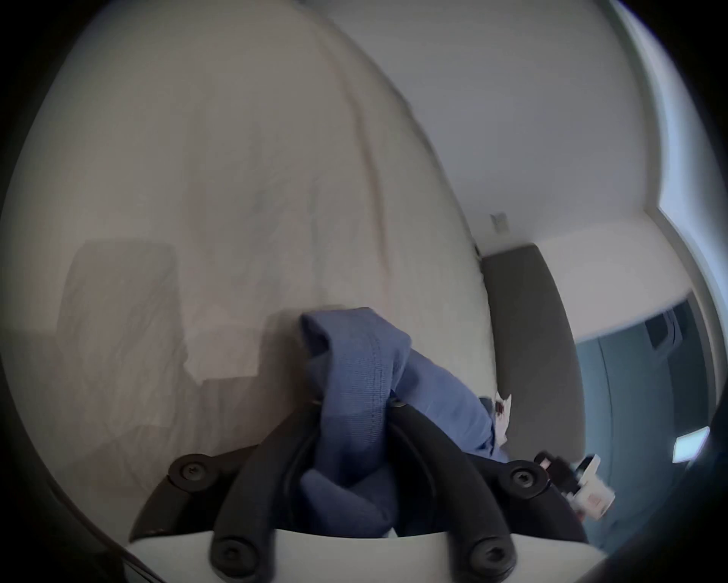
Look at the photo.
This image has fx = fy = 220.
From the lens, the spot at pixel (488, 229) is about 1.395 meters away.
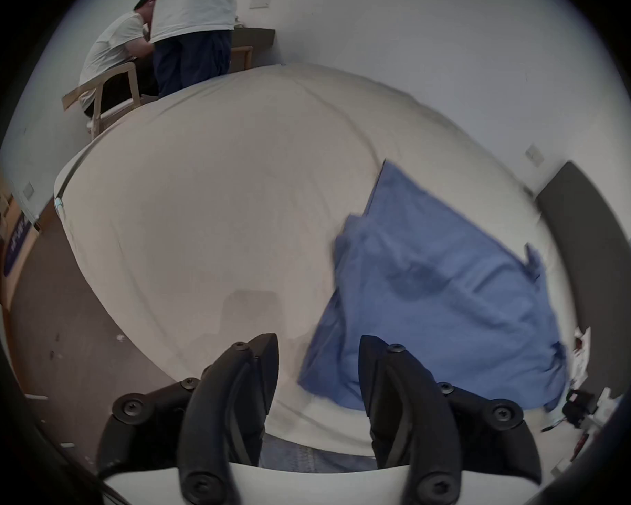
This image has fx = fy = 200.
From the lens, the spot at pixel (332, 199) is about 0.244 meters away.
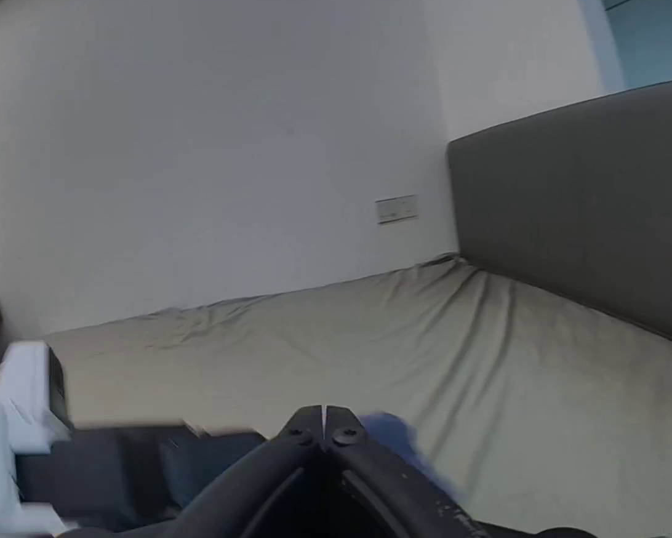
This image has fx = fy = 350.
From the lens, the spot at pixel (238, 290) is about 1.379 meters away.
